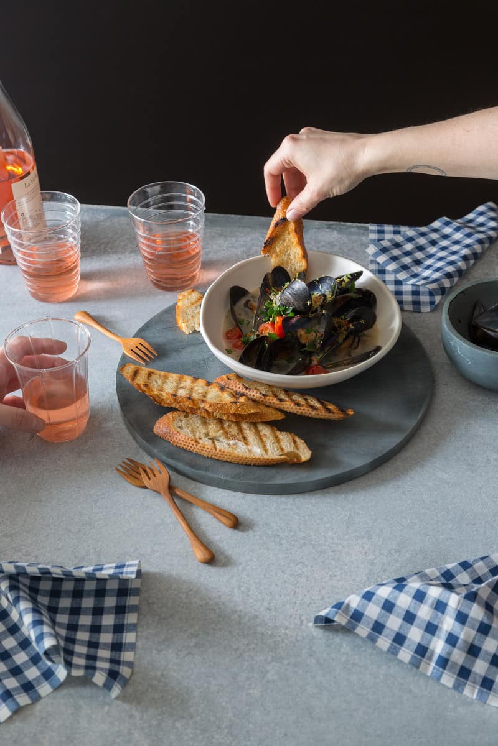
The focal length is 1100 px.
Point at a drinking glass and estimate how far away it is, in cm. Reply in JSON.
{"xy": [52, 374], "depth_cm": 105.7}
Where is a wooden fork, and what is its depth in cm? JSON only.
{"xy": [137, 480], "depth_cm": 105.0}
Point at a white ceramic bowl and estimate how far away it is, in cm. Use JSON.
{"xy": [315, 269], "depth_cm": 127.5}
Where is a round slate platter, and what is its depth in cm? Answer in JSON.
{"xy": [326, 439], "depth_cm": 107.7}
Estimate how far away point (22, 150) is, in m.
1.296
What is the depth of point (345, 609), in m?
0.921
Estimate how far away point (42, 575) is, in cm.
94.3
